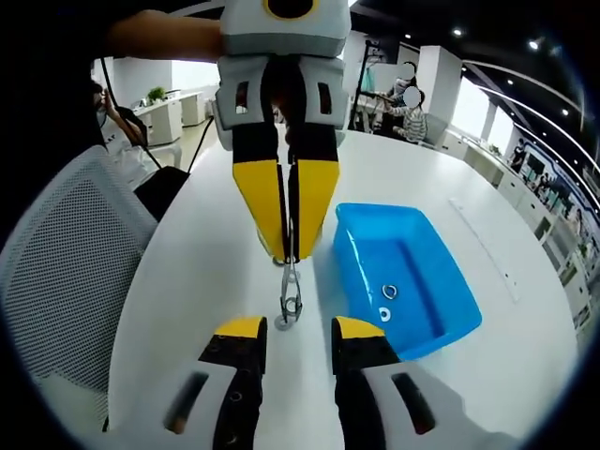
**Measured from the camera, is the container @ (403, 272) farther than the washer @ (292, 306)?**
Yes

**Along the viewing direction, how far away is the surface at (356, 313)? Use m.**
About 0.158 m

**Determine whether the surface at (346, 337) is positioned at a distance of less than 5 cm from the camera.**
No

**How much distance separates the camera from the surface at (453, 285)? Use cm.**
About 15.9 cm

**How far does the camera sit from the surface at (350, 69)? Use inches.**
About 112.6 in

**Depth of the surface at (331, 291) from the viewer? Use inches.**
About 7.6 in

